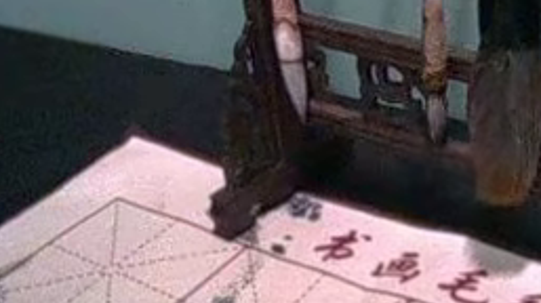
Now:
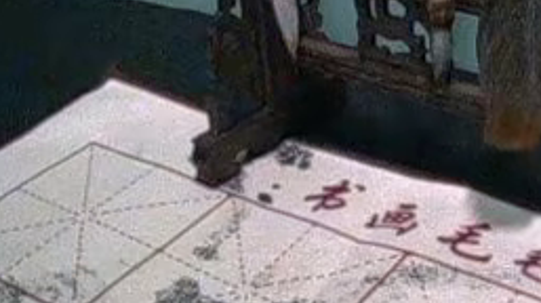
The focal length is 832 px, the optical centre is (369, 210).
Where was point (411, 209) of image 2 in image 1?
[414, 257]
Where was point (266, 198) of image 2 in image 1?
[279, 249]
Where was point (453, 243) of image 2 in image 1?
[453, 289]
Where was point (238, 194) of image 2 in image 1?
[253, 246]
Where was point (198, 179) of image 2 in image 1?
[216, 232]
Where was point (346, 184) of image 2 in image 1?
[353, 234]
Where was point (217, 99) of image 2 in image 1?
[232, 158]
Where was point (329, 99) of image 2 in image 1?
[336, 155]
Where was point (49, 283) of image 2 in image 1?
out of view
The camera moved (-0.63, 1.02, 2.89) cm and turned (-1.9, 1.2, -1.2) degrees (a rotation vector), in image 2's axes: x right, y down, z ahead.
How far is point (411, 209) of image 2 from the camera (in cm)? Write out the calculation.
Match in image 1: (414, 257)
Lens distortion: small
Corrected for the turn = (414, 257) rotated by (1.9, -1.2, 1.2) degrees = (396, 230)
Disparity in y = 230 - 209 = 21 px
Pixels from centre = 230 - 210 = 20 px
Depth = (focal length × move down - pixels from centre × move ahead) / disparity = (832 × 1.02 - 20 × 2.89) / 21 = (848.64 - 57.8) / 21 = 790.84 / 21 = 37.7 cm
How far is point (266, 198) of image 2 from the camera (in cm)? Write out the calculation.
Match in image 1: (279, 249)
Lens distortion: small
Corrected for the turn = (279, 249) rotated by (1.9, -1.2, 1.2) degrees = (261, 219)
Disparity in y = 219 - 198 = 21 px
Pixels from centre = 219 - 210 = 9 px
Depth = (focal length × move down - pixels from centre × move ahead) / disparity = (832 × 1.02 - 9 × 2.89) / 21 = (848.64 - 26.01) / 21 = 822.63 / 21 = 39.2 cm
